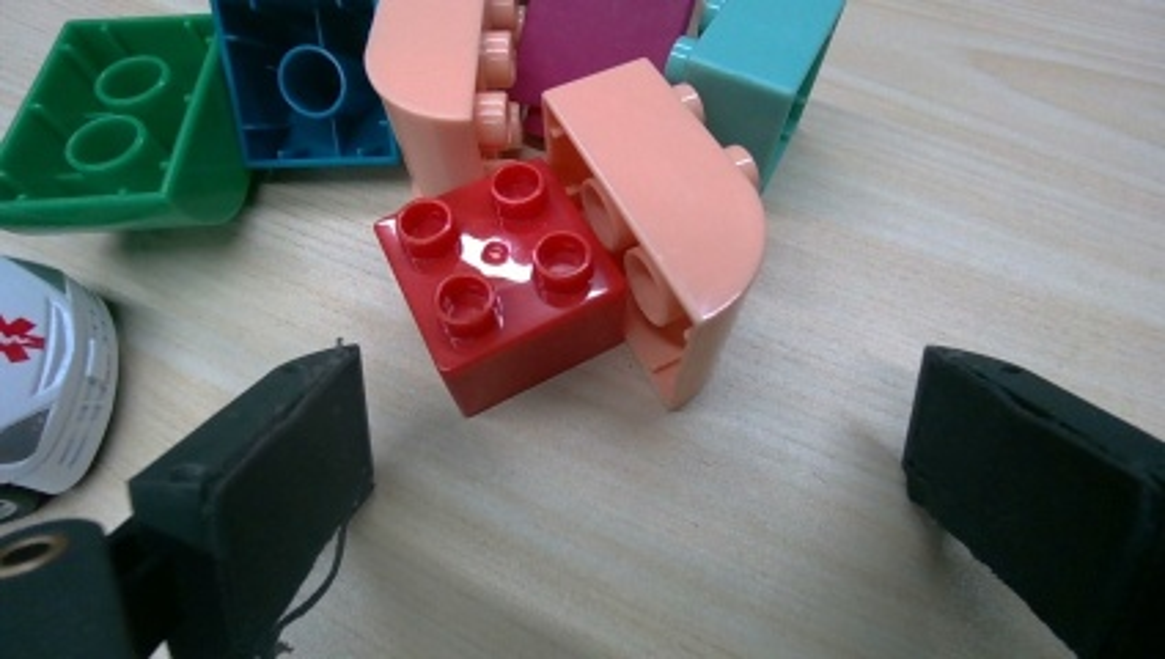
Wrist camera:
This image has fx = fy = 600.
Give the 3D coordinates of the small white toy ambulance relative to the camera origin, in inches, with the axis convention x right, y down, z forward.
Answer:
(-3.3, 0.0, 3.8)
